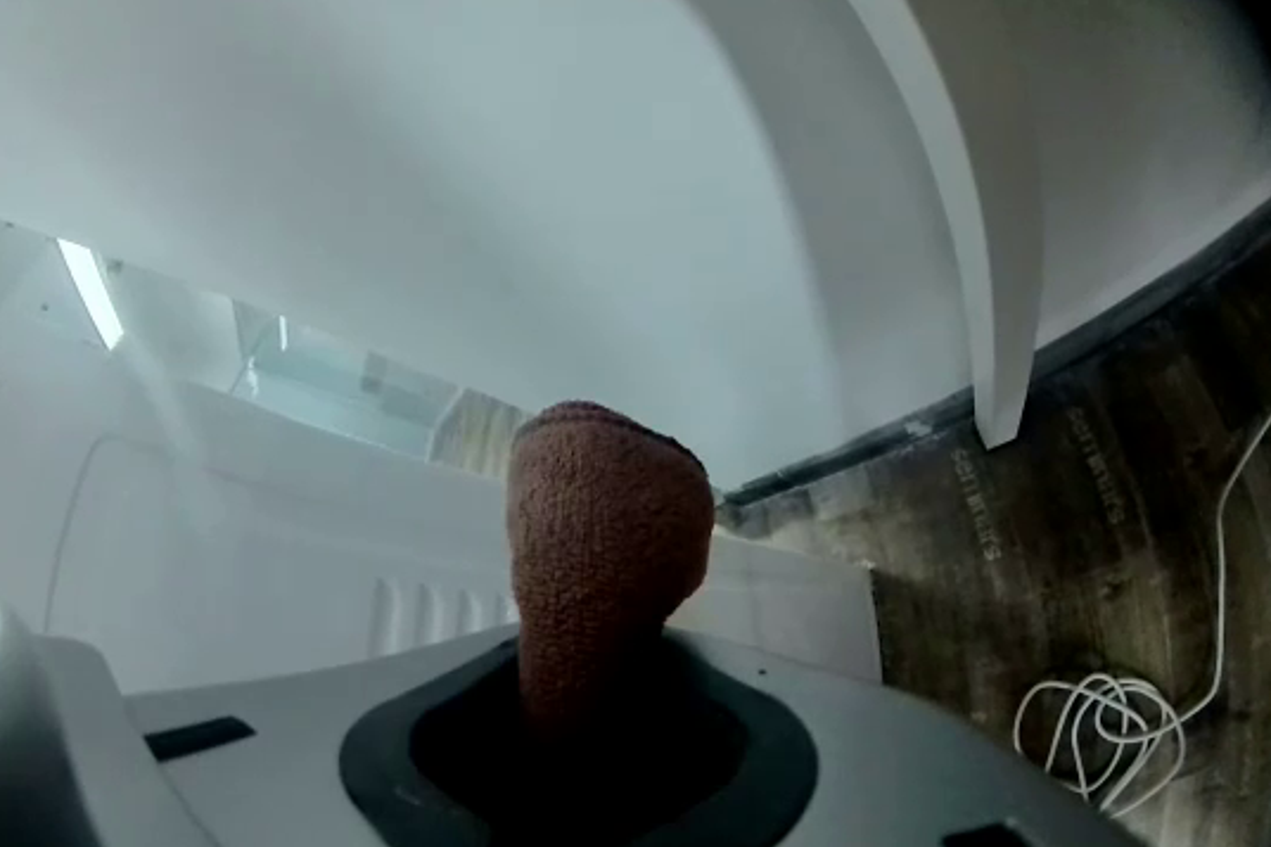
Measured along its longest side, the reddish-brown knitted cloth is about 6.0 centimeters.
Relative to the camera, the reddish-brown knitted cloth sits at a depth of 6.9 centimeters.
